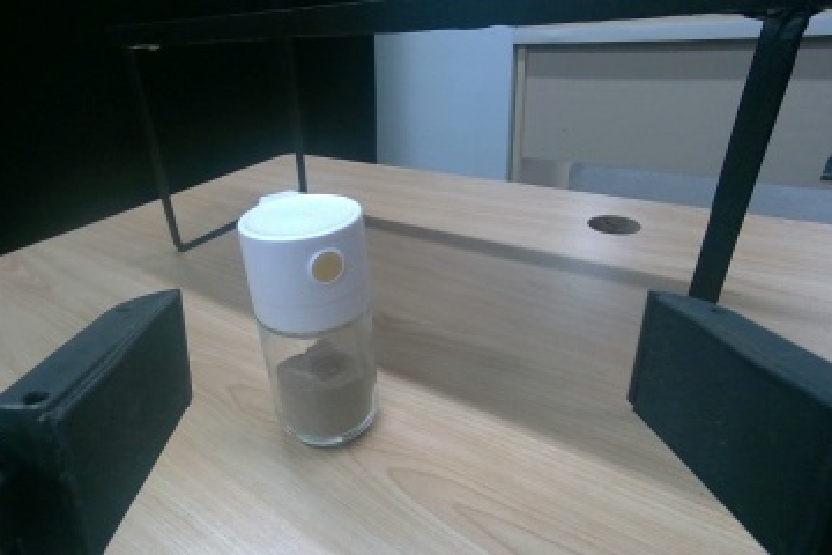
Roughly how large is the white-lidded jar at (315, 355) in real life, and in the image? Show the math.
Real size ≈ 17.5 cm
Endpoints: (297, 195), (326, 445)
Size in pixels = √((326 − 297)² + (445 − 195)²) = 252 px
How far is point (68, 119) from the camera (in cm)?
95.3
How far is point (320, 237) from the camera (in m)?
0.28
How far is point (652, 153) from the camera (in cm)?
159.9
